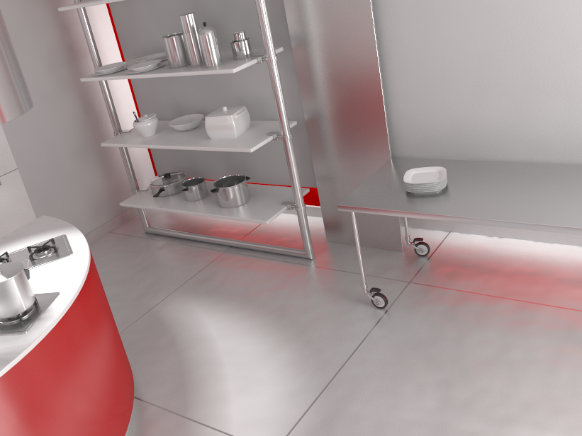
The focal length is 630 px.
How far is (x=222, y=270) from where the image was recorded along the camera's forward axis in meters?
4.52

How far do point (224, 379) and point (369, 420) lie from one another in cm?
86

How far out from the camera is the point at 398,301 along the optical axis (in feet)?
12.3

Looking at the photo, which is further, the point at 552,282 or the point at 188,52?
the point at 188,52

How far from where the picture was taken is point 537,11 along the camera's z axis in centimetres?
322

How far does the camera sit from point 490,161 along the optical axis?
3.72 metres

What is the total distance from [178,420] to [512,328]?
5.87 ft

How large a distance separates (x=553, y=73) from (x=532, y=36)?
0.74ft

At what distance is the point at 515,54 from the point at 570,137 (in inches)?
20.9

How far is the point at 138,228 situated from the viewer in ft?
18.0

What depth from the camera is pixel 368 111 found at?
394 centimetres

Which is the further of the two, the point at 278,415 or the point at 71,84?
the point at 71,84

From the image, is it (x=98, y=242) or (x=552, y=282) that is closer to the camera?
(x=552, y=282)

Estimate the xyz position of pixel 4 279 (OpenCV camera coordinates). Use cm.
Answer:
(-113, 25, 245)

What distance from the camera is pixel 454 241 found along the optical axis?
429 centimetres

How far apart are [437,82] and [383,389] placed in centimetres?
177

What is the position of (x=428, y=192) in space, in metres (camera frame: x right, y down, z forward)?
(0.74, -0.14, 3.43)

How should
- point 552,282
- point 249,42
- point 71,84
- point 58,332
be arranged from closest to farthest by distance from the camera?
1. point 58,332
2. point 552,282
3. point 249,42
4. point 71,84

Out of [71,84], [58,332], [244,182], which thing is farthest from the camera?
[71,84]

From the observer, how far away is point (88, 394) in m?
2.70

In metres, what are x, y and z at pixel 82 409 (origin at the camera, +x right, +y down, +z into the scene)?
(-0.88, 0.81, 2.64)

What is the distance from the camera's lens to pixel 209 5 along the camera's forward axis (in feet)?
14.2

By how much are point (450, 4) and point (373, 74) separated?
60 cm
